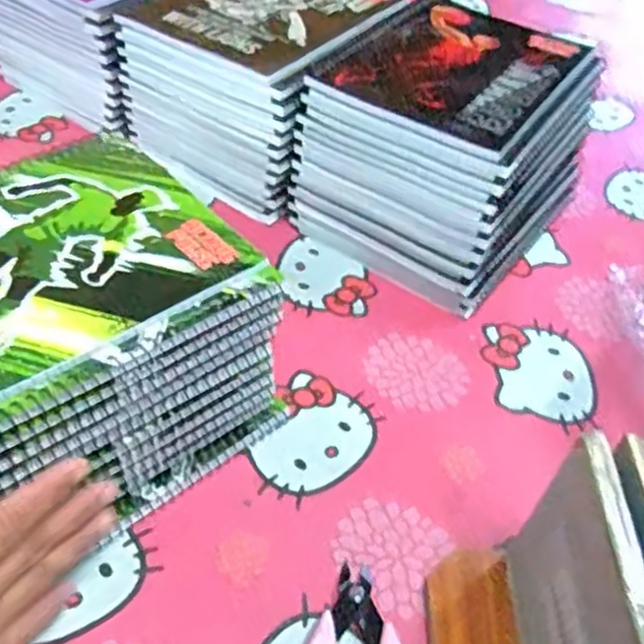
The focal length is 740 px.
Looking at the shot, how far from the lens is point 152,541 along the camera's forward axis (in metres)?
0.385

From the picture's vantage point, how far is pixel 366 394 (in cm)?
46.8

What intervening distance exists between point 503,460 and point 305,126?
0.858ft

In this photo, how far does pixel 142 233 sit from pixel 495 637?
0.871 feet

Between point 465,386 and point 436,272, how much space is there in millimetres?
86

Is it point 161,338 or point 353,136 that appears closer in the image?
point 161,338

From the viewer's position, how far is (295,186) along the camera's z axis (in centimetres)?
55.1

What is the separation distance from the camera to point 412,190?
50.2cm

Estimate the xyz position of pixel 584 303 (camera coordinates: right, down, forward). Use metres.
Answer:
(0.192, -0.014, 0.546)

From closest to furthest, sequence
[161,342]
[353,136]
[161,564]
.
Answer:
[161,342]
[161,564]
[353,136]

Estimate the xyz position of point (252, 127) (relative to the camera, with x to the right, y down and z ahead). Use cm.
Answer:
(-5.0, -14.1, 53.1)

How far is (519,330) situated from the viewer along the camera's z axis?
51.9cm

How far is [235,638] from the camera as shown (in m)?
0.358

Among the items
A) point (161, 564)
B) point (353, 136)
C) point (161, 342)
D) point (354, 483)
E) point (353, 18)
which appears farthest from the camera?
point (353, 18)

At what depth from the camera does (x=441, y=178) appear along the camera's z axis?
1.591 feet

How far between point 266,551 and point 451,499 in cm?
10.9

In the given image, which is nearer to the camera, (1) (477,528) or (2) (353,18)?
(1) (477,528)

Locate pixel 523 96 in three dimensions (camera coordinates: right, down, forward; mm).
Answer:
(140, -158, 515)

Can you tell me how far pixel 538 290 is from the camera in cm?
55.0

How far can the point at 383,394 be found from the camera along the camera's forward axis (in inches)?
18.46

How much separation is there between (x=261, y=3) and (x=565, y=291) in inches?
12.95

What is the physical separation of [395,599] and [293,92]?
0.334m

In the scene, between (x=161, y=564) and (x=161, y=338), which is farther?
(x=161, y=564)
